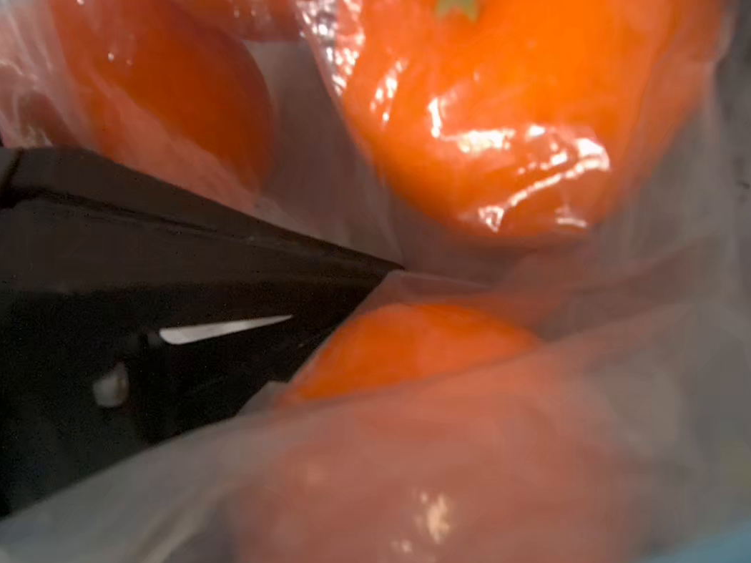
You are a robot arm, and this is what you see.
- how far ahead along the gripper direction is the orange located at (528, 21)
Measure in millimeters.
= 10
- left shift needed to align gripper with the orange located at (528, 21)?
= nope
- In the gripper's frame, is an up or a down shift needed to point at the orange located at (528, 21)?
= up
